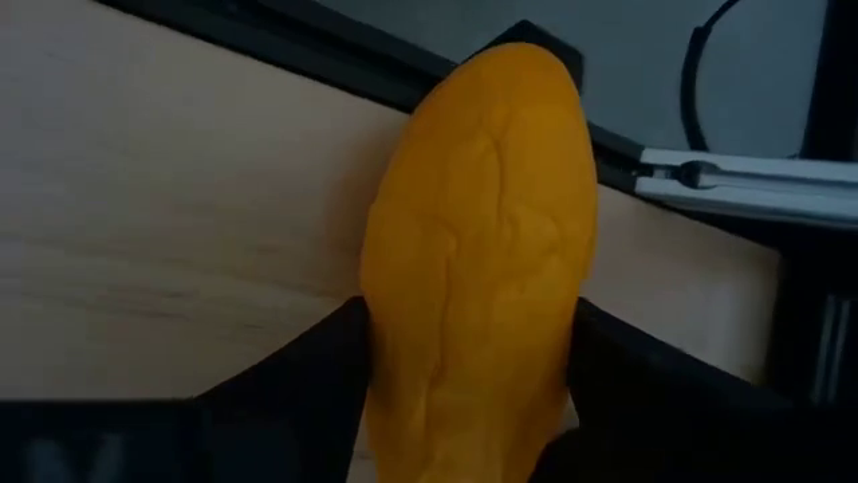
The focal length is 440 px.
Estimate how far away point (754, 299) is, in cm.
18.8
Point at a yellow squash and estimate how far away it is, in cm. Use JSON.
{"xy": [480, 228], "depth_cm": 8.3}
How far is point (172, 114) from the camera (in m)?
0.10
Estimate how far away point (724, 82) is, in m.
0.17
